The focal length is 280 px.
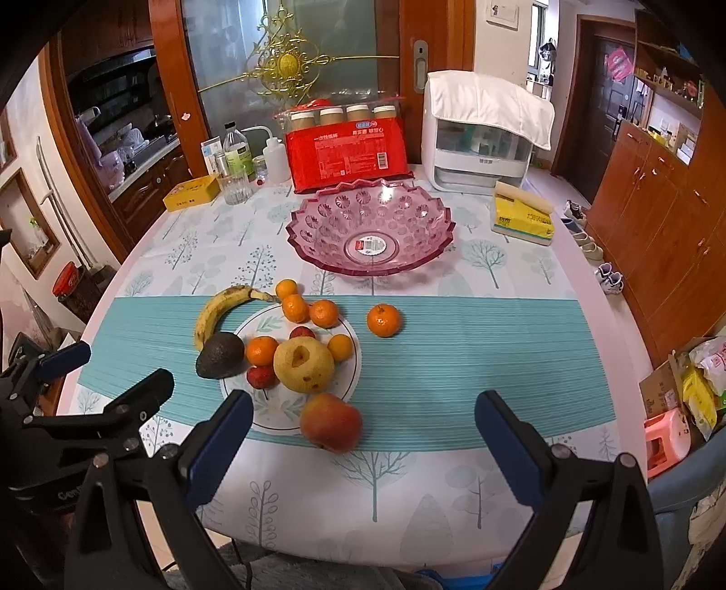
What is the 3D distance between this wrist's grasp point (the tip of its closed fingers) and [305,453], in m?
0.218

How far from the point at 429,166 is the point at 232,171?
0.548 metres

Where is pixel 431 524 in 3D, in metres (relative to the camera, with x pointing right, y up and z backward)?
(0.075, -0.233, -0.233)

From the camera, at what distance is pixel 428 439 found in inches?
11.62

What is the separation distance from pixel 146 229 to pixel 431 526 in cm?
185.7

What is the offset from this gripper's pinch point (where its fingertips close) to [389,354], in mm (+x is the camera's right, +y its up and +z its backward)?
(33, -19, -237)

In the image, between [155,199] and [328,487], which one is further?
[155,199]

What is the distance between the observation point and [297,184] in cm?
60.3

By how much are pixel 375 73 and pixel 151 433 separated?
0.930 meters

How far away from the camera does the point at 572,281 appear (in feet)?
1.408

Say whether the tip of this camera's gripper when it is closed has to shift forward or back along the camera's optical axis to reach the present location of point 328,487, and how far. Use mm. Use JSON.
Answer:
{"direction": "forward", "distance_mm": 137}

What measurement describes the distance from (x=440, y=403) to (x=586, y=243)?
2.107m

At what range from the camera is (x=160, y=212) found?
1342 mm

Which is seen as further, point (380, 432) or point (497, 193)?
point (497, 193)

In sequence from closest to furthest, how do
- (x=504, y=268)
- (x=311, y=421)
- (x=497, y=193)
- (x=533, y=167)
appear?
(x=311, y=421) < (x=504, y=268) < (x=497, y=193) < (x=533, y=167)

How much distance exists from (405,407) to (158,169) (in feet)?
6.338

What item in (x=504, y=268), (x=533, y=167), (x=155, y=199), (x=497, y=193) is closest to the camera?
(x=504, y=268)

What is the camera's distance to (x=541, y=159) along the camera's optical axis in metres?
2.420

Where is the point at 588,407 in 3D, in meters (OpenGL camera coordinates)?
(0.326, -0.139, -0.287)

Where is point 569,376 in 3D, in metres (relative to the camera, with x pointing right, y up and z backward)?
(0.305, -0.095, -0.321)

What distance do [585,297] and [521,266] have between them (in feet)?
0.486

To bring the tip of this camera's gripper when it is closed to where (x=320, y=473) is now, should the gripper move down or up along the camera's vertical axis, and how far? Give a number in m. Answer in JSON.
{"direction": "down", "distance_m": 0.147}

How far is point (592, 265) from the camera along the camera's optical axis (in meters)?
1.464

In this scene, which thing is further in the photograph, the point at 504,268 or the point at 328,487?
the point at 504,268

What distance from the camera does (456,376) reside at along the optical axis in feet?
1.118

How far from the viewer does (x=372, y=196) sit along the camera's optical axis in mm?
525

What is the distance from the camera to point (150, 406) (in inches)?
4.03
